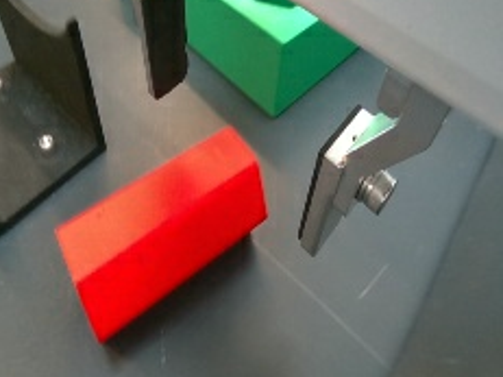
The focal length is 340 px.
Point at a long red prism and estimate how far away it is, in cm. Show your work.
Pixel: (129, 251)
Endpoints: (76, 286), (260, 174)
Apparent span = √((260 - 76)² + (286 - 174)²) = 215 px
Actual span ≈ 9.9 cm
Distance from the camera = focal length · actual span / apparent span = 340 · 9.9 / 215 = 15.7 cm
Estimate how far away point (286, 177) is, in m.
0.237
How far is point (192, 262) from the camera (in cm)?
17.1
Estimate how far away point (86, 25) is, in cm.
33.0
